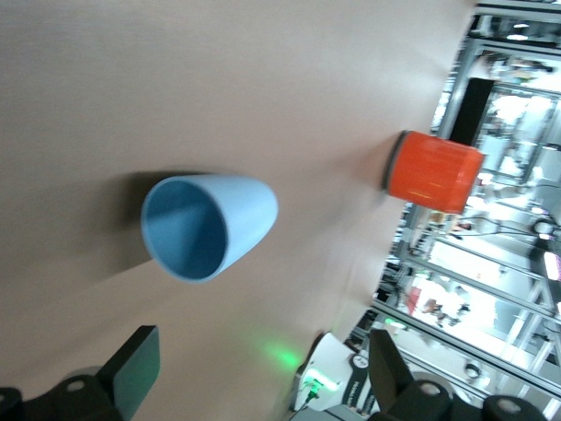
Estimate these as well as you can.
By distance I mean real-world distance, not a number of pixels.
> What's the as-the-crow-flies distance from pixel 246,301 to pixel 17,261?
307 mm
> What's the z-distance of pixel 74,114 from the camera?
204 mm
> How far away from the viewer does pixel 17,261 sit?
204 mm
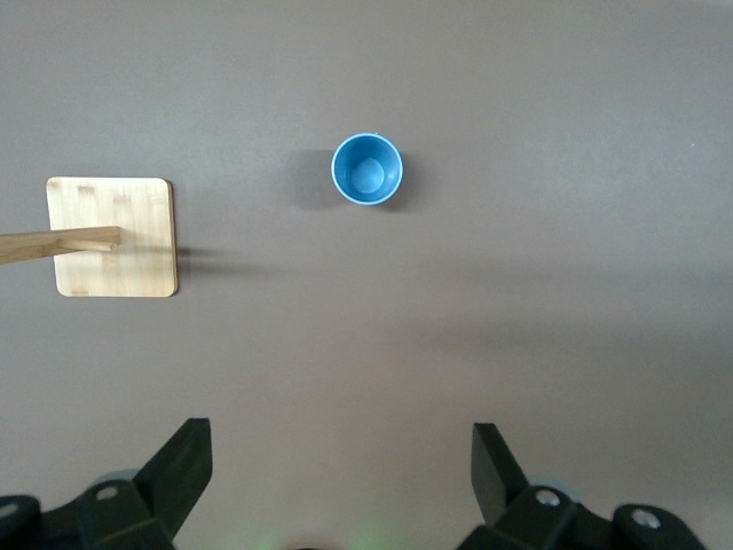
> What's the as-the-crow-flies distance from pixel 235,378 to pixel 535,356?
436 mm
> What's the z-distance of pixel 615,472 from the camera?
679 mm
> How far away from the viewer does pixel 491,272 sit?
624 mm
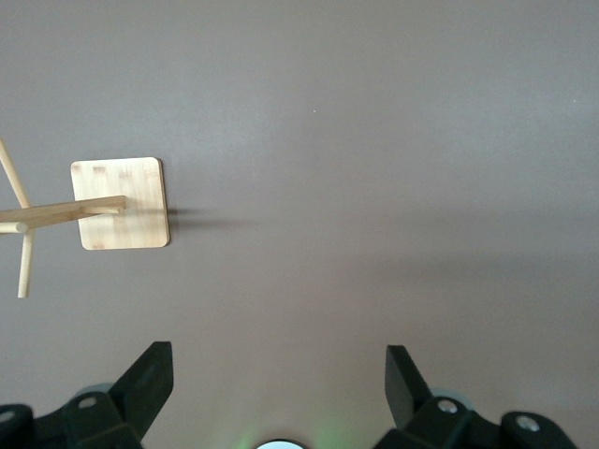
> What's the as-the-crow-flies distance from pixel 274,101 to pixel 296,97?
37 mm
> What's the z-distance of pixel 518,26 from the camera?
586 mm
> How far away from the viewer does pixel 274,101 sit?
616 mm
